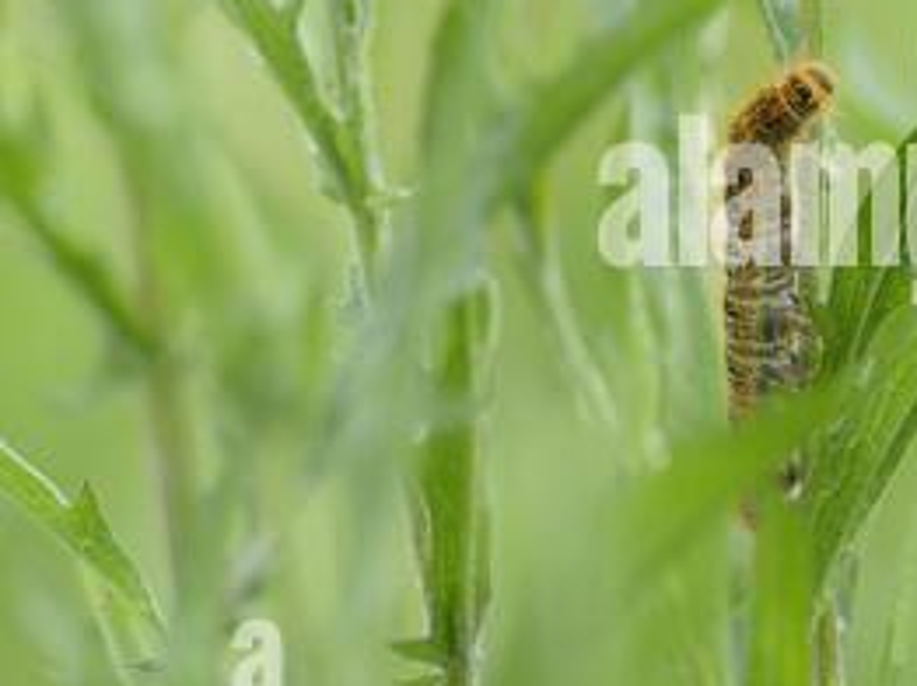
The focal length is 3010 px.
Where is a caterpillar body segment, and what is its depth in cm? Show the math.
Position in the image: (768, 243)
Opposite edges: (743, 414), (792, 68)
Size in pixels = √((792 - 743)² + (414 - 68)²) = 349 px
Actual size ≈ 4.7 cm
Distance = focal length · actual size / size in pixels = 3010 · 4.7 / 349 = 40.5 cm
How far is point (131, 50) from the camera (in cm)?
29.7
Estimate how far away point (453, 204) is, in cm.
31.8
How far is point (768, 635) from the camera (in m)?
0.34
